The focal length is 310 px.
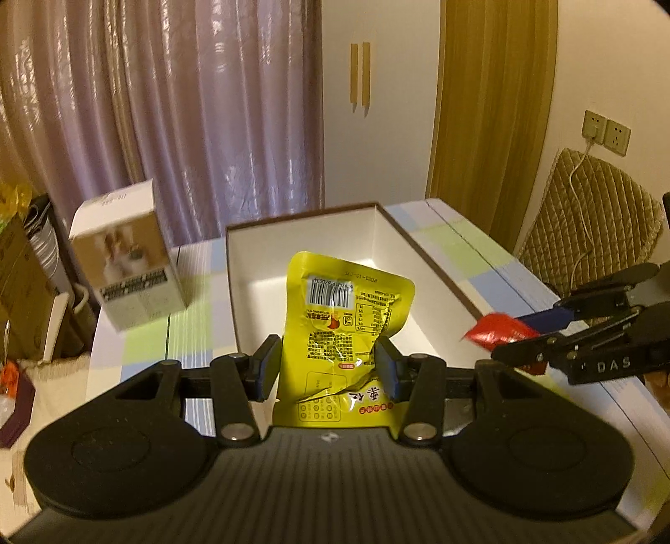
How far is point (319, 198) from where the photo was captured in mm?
1581

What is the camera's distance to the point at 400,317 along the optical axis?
6.68 inches

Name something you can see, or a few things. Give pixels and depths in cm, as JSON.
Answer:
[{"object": "white carton", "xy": [129, 268], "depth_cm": 36.2}, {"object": "red packet", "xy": [498, 337], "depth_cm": 19.4}, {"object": "padded chair", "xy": [586, 218], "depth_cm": 65.6}, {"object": "yellow snack pouch", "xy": [344, 322], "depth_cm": 15.5}, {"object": "open brown box", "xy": [435, 268], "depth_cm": 36.3}]

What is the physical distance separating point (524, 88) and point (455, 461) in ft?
3.149

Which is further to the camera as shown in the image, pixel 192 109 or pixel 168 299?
pixel 192 109

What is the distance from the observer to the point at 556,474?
37 millimetres

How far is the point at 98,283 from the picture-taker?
0.346m

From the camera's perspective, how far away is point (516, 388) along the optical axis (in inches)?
2.94

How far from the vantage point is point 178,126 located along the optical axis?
111.1 cm

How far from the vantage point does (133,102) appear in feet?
3.087

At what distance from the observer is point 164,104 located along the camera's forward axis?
1034mm

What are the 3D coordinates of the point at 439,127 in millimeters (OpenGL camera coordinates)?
(255, 320, -638)

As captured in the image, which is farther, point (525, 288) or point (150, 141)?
point (150, 141)

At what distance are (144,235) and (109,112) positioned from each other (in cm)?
102.3

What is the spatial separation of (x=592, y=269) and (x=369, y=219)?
71.8 centimetres

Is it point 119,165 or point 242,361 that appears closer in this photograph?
point 242,361

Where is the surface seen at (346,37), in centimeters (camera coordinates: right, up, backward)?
(6.1, 79.8, -87.3)

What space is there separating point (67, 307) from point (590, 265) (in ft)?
6.019
